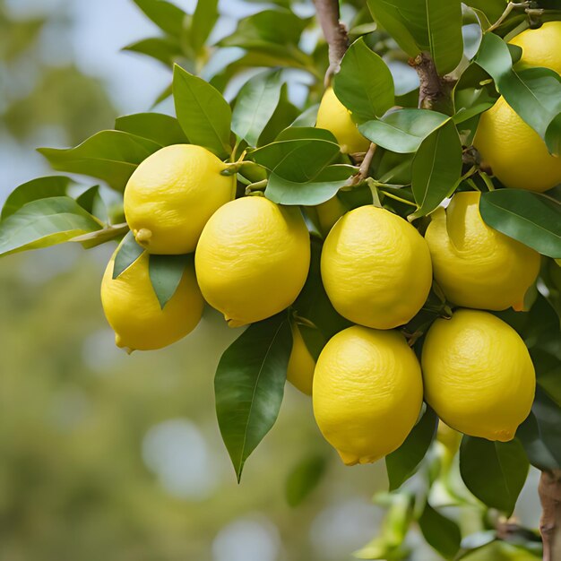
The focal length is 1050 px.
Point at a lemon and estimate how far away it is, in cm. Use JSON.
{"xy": [366, 393], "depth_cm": 60.1}
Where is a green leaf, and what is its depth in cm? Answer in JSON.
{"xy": [252, 386], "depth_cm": 66.6}
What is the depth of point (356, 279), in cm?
59.7
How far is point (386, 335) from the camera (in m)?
0.624
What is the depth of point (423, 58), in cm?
64.2
